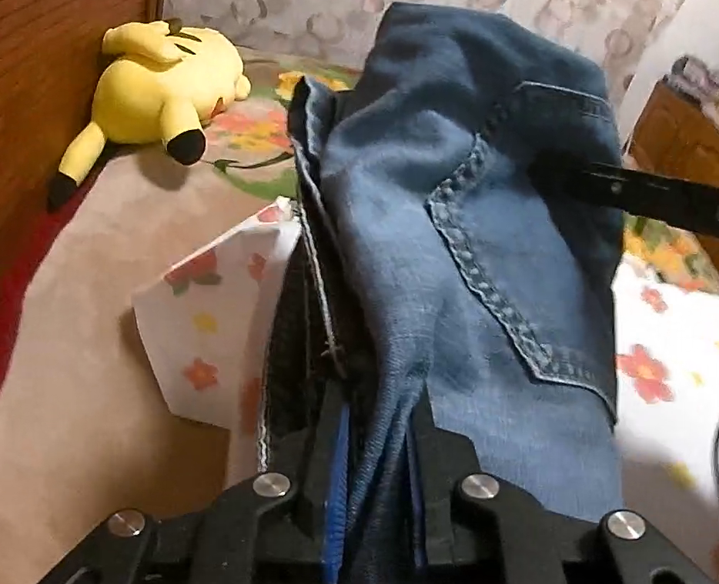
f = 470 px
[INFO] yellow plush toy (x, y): column 166, row 94
